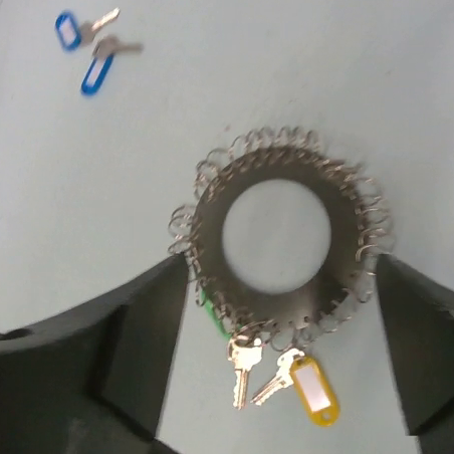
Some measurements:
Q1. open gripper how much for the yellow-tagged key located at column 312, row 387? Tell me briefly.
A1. Probably around 2.3 cm.

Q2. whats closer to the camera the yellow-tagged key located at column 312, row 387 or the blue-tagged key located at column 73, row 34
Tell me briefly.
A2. Looks like the yellow-tagged key.

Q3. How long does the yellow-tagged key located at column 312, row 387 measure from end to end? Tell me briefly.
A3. My estimate is 4.9 cm.

